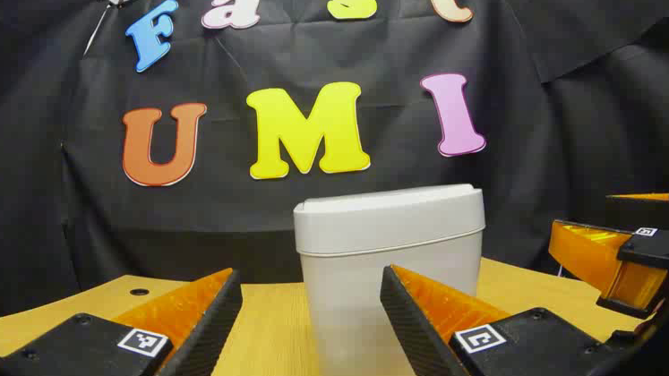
[INFO] the white garbage bin at x=349, y=302 camera distance: 0.232m
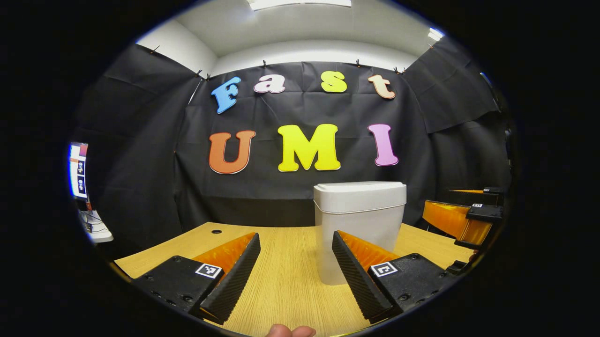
[INFO] the white bin at x=358, y=229 camera distance: 0.230m
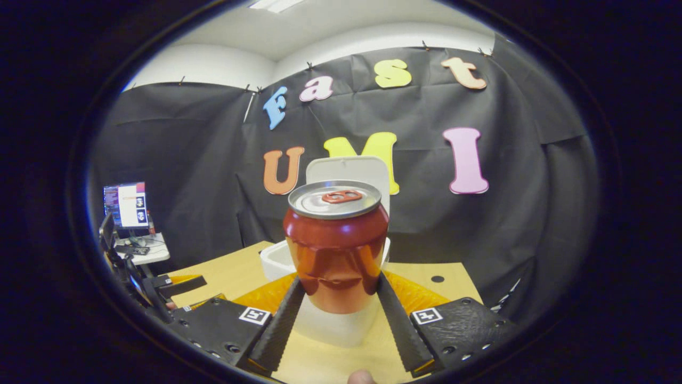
[INFO] the can at x=336, y=242 camera distance: 0.080m
